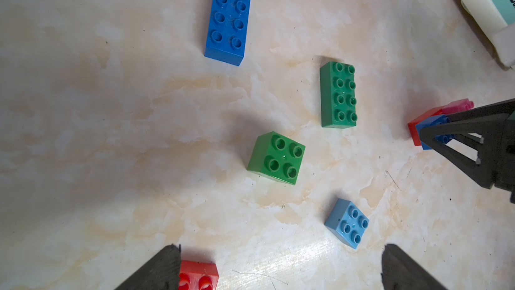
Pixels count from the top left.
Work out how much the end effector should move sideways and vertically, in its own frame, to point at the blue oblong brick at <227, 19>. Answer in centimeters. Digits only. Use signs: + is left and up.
[4.2, 9.3]
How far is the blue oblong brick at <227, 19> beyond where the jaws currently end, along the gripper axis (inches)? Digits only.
5.5
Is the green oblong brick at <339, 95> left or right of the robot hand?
right
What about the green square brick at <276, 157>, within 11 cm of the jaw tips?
Yes.
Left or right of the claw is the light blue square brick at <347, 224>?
right
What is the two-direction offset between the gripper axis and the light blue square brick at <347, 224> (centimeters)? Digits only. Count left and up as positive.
[-6.7, -7.1]
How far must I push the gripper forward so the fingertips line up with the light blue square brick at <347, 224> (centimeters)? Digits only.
8.4
